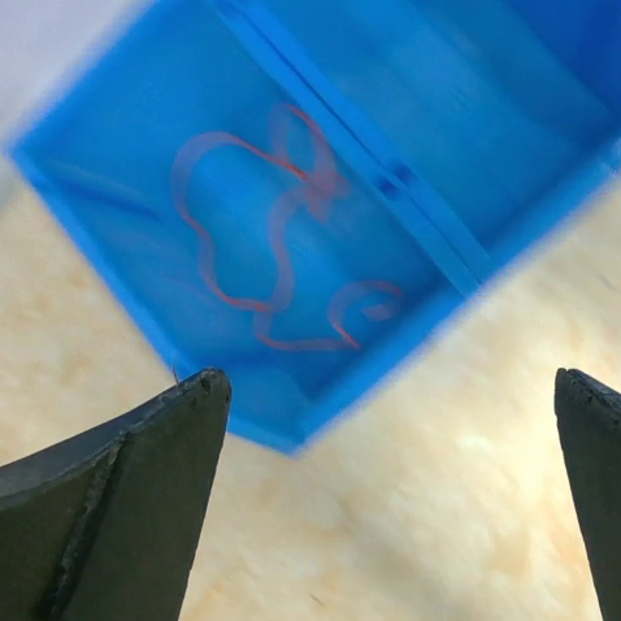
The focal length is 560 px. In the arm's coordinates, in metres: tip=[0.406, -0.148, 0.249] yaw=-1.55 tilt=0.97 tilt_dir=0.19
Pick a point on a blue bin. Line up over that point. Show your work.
Blue bin: pixel (441, 78)
Where the gripper would land: (473, 366)
Gap right in the picture ≈ -0.019 m
Gap up in the picture ≈ 0.195 m
Picture right, in the arm's axes = (cos(yaw), sin(yaw)) = (cos(-1.55), sin(-1.55)) = (0.021, -1.000)
Picture up, in the arm's axes = (-sin(yaw), cos(yaw)) = (1.000, 0.021)
Move = gap right × picture right + gap up × picture up = -0.019 × (0.021, -1.000) + 0.195 × (1.000, 0.021) = (0.195, 0.023) m
Target = tip + move = (0.406, -0.148) + (0.195, 0.023) = (0.601, -0.125) m
Length of the move = √(0.195² + 0.023²) = 0.196 m
Already lined up (within 0.02 m)? 0.196 ≥ 0.02, so no
